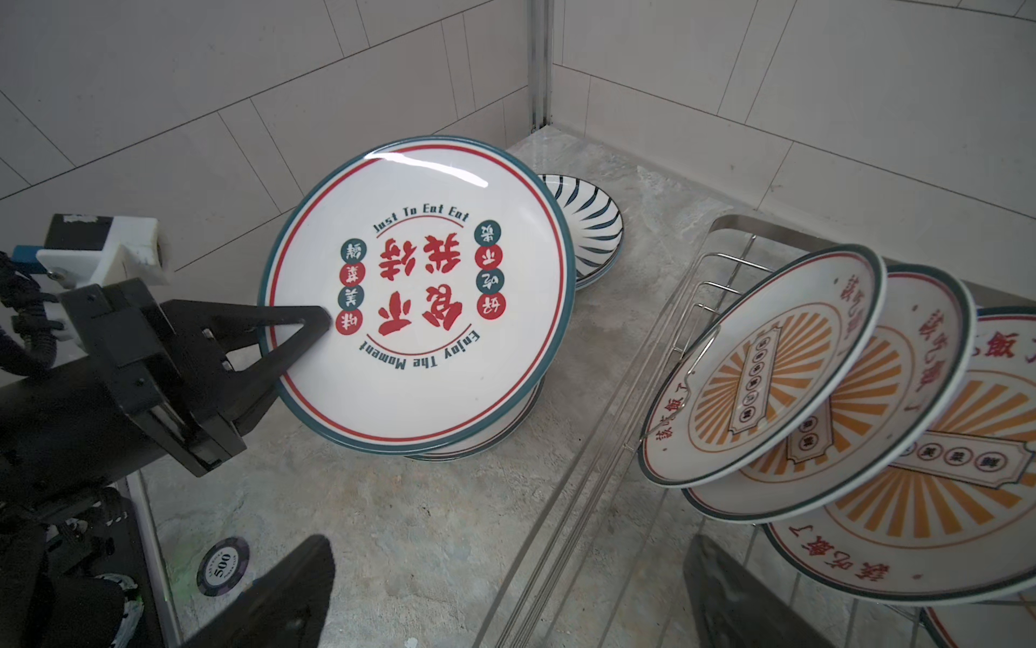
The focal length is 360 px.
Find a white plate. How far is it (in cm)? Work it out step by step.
Position in the image: (426, 244)
Endpoints: (386, 145), (454, 442)
Size in the image = √((454 − 386)² + (442 − 145)²) = 305 px
True size ≈ 19.9 cm
Distance = focal length × true size ÷ size in the image = 360 × 19.9 ÷ 305 = 23.5 cm
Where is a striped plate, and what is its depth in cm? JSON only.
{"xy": [591, 212], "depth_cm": 47.4}
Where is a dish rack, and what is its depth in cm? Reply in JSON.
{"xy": [530, 615], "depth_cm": 26.2}
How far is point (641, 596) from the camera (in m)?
0.264
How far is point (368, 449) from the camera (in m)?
0.195
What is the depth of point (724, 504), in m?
0.213
